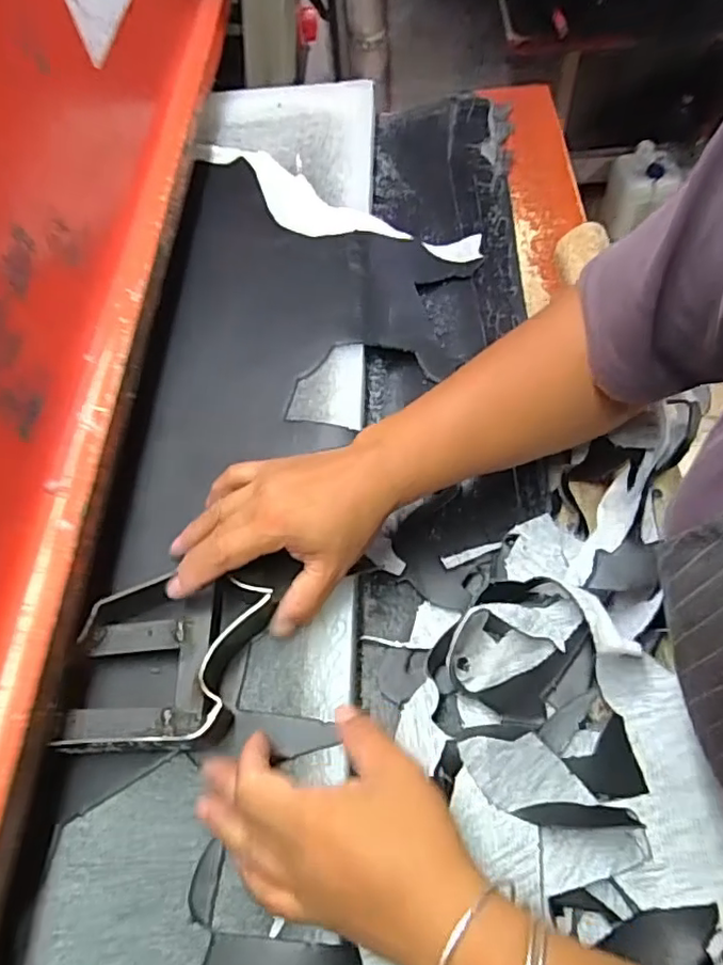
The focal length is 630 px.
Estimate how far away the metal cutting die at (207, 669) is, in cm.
39.1
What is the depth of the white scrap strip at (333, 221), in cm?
65.2
